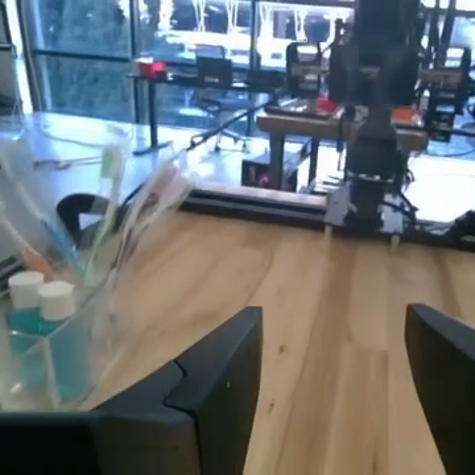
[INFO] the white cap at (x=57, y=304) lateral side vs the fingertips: left
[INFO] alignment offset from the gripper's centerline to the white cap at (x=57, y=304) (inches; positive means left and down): [7.2, 3.5]
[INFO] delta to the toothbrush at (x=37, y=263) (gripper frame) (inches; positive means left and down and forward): [8.5, 2.9, 8.3]
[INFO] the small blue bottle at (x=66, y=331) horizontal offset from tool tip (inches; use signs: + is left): 7.2
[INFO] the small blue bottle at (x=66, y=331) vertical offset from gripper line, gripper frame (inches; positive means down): 4.5
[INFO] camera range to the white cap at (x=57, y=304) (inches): 11.8
